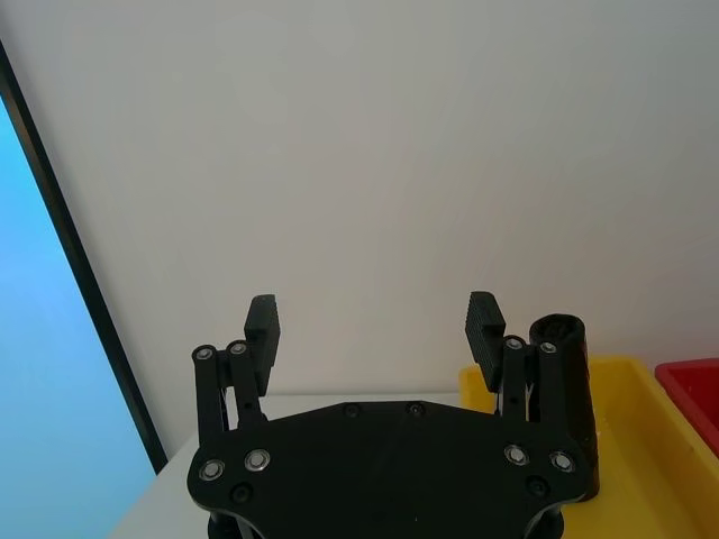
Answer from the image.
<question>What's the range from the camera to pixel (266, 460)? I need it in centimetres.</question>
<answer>10.7 centimetres.</answer>
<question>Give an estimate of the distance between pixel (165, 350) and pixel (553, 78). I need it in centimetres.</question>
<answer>54.6 centimetres.</answer>
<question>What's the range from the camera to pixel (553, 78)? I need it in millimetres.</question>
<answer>404 millimetres.</answer>
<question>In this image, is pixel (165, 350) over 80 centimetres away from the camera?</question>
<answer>No.</answer>
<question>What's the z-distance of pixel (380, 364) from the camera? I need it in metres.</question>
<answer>0.523 metres.</answer>
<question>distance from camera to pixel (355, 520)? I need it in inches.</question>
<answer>3.7 inches.</answer>
